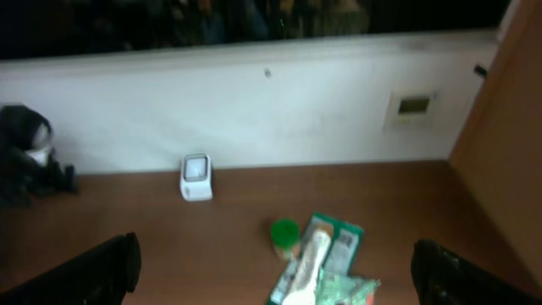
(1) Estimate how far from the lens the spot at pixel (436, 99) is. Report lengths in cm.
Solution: 76.3
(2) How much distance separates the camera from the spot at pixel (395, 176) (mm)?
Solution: 863
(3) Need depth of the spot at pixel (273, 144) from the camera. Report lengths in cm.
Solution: 88.0
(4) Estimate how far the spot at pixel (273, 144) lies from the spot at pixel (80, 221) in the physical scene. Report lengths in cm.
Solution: 61.0
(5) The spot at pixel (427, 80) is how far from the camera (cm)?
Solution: 72.8
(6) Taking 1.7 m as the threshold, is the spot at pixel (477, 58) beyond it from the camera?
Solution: No
